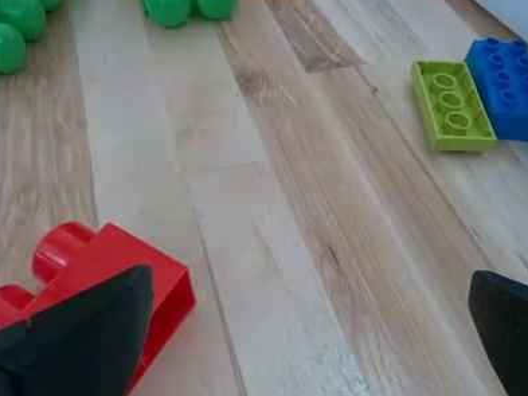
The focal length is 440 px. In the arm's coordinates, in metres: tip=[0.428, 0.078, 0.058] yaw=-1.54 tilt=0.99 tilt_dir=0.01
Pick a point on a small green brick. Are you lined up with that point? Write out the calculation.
Small green brick: at (458, 130)
Going straight down, the gripper lands at: (295, 370)
Error right in the image ≈ 0.090 m
Error up in the image ≈ 0.122 m
Image right, in the arm's axes = (cos(yaw), sin(yaw)) = (cos(-1.54), sin(-1.54)) = (0.031, -1.000)
Image up, in the arm's axes = (-sin(yaw), cos(yaw)) = (1.000, 0.031)
Move = error right × image right + error up × image up = 0.090 × (0.031, -1.000) + 0.122 × (1.000, 0.031) = (0.125, -0.086) m
New position = tip + move = (0.428, 0.078) + (0.125, -0.086) = (0.553, -0.008) m
Length of the move = √(0.125² + (-0.086)²) = 0.152 m
Lined up (within 0.02 m)? 0.152 ≥ 0.02, so no
